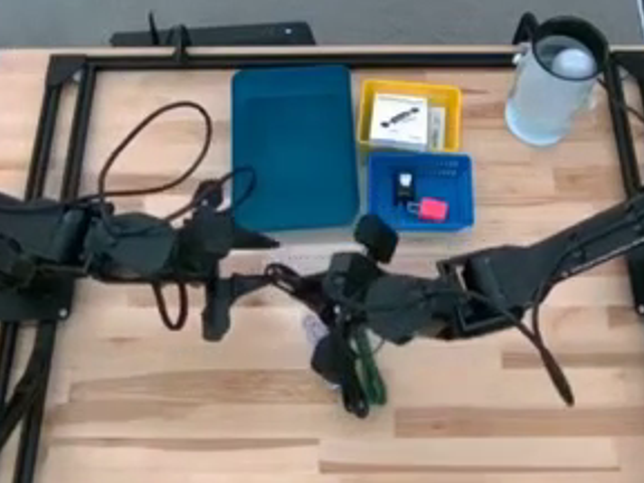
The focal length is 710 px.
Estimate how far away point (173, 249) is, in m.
0.794
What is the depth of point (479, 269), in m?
0.719
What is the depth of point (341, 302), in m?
0.723
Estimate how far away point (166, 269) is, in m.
0.782
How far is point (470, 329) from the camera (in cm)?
69.3
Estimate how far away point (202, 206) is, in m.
0.782
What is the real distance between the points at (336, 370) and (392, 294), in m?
0.131
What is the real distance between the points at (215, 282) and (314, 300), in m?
0.114
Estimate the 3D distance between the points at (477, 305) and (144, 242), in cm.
34.0
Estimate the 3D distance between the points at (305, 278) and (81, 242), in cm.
25.2
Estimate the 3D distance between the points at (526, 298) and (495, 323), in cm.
3.9
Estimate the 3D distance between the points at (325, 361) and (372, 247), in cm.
13.9
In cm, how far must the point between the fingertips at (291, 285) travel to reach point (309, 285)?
2.2
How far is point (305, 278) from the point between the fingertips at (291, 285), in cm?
2.3
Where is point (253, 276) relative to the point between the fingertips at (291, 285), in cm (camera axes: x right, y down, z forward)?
-4.3, -1.3, -1.7
